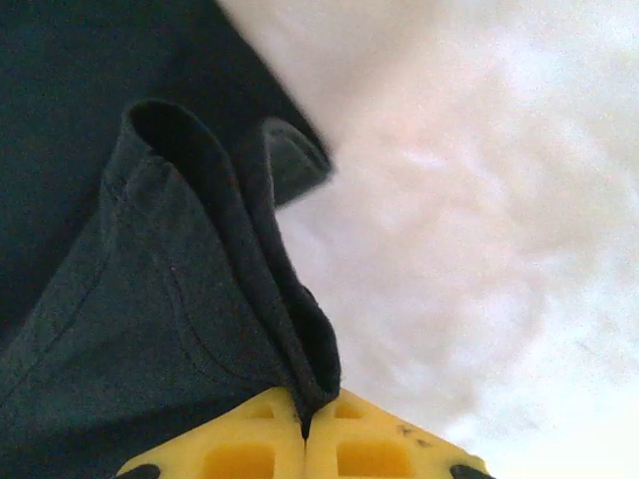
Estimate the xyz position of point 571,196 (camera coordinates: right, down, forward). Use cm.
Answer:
(9.1, -1.5, 16.8)

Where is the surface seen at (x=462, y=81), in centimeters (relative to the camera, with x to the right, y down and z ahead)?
(5.4, -6.0, 17.5)

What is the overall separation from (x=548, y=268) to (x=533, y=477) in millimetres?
89

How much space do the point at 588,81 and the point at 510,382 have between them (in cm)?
11.7

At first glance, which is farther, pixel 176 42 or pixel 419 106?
pixel 176 42

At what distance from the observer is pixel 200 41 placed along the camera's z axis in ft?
0.704

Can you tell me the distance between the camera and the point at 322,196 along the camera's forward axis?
206mm

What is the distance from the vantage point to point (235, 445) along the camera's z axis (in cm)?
7.0

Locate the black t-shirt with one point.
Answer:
(105, 272)

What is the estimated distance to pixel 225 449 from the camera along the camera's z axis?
7.0 cm

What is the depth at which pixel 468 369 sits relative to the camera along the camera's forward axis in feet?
0.635

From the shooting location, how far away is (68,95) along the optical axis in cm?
24.6

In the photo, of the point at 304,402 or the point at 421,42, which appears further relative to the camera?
the point at 421,42

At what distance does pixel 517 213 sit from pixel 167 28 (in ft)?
0.589

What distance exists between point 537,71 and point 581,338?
0.100 metres

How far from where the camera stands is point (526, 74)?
0.546 feet

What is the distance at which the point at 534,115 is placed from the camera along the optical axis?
0.168 metres

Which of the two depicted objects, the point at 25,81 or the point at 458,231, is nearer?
the point at 458,231
